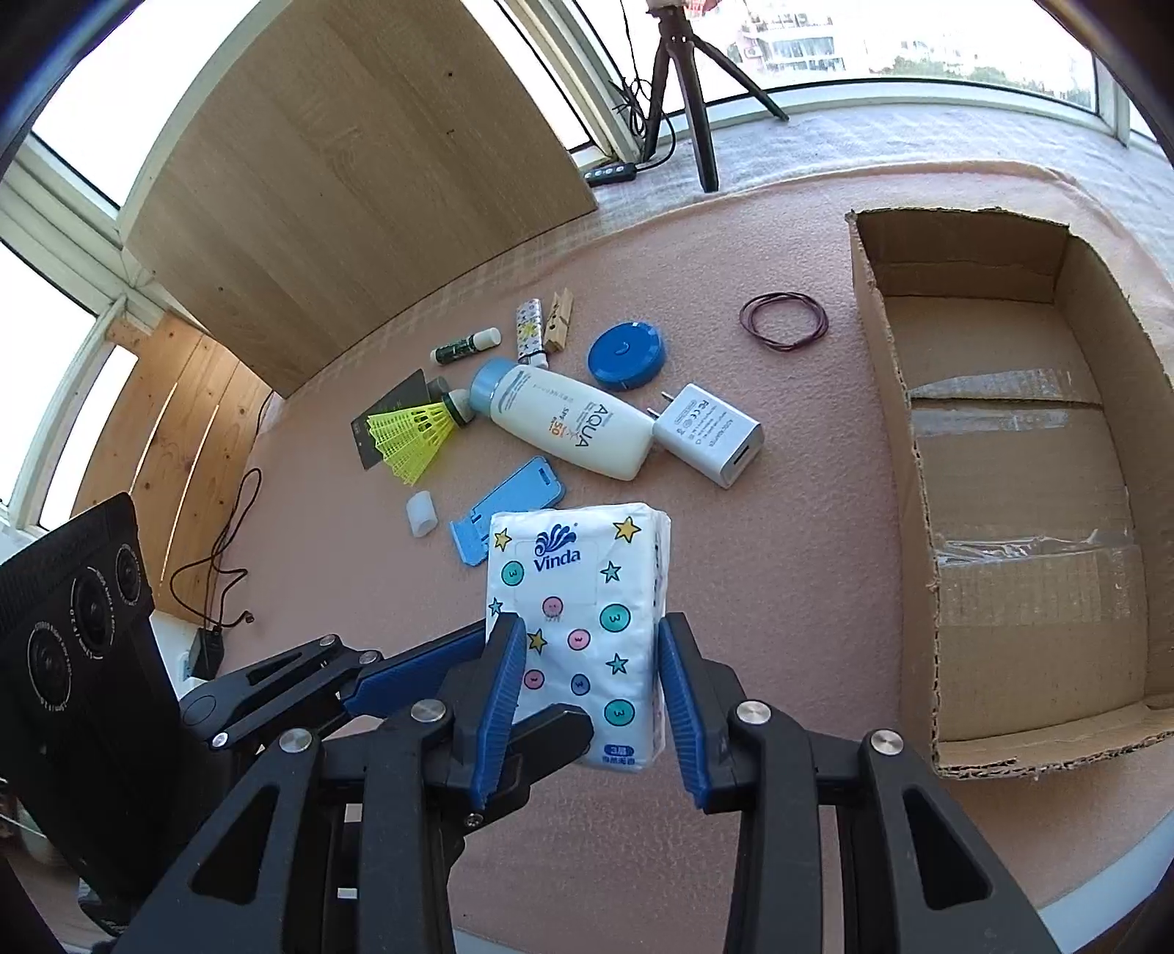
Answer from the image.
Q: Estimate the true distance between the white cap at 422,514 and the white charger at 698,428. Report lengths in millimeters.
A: Just about 198 millimeters.
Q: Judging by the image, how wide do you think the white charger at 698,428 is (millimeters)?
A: Somewhere near 50 millimeters.
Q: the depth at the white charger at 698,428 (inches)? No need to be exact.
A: It's roughly 9 inches from the lens.
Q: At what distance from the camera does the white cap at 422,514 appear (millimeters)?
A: Somewhere near 307 millimeters.
